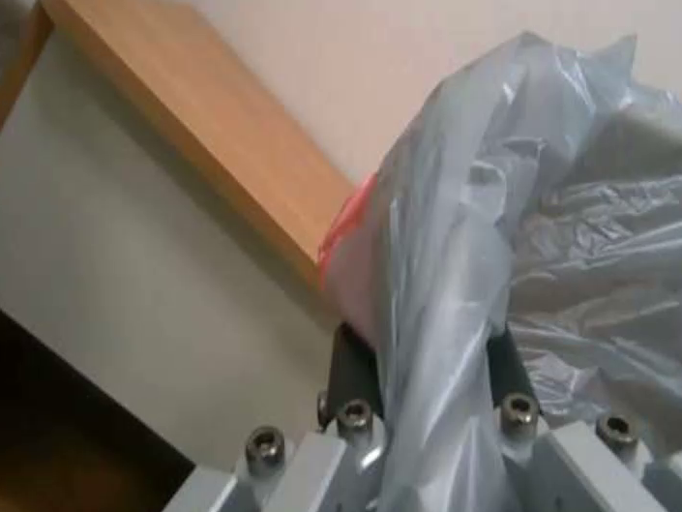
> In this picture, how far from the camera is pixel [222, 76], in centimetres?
46.0 centimetres
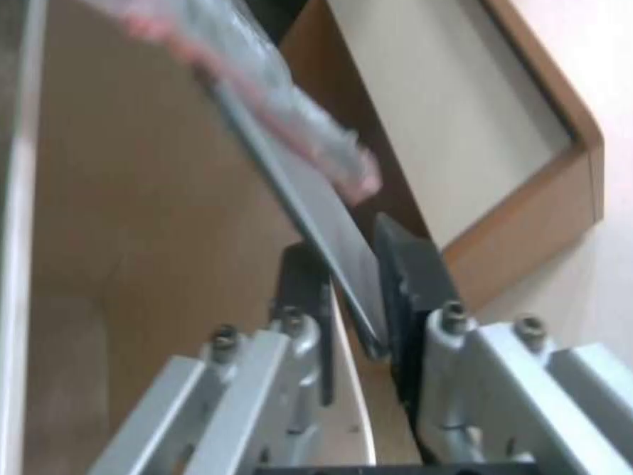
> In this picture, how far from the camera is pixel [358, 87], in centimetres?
51.7 centimetres
